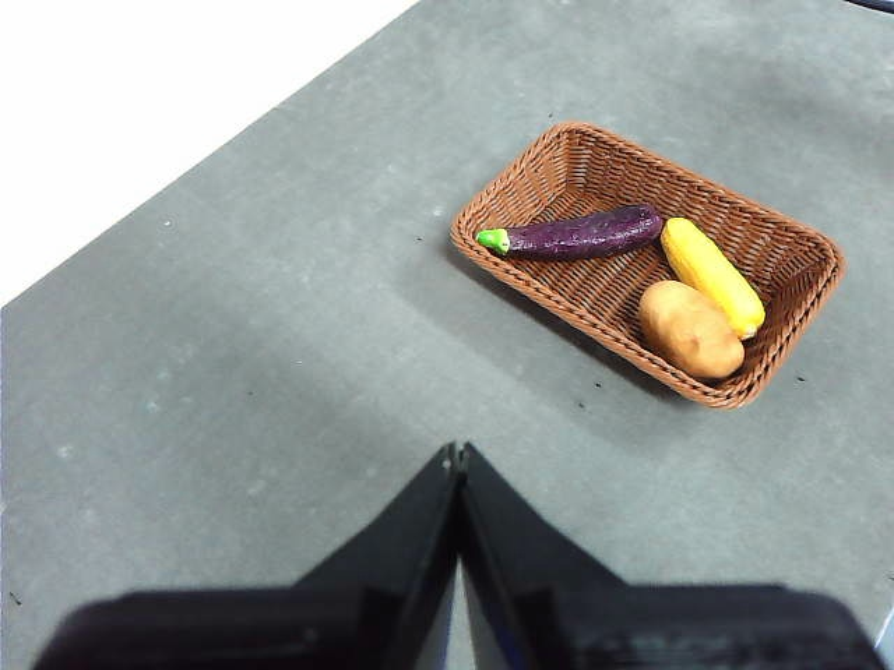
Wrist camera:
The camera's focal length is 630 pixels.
Would rotating the camera to the right push the potato further from the centre of view?
no

For a person standing where the camera is and facing the same way, which hand, right or left, is nearer to the purple eggplant?
right

What sign is the potato's horizontal offset from centre if leftward counts as positive, positive or negative?
negative

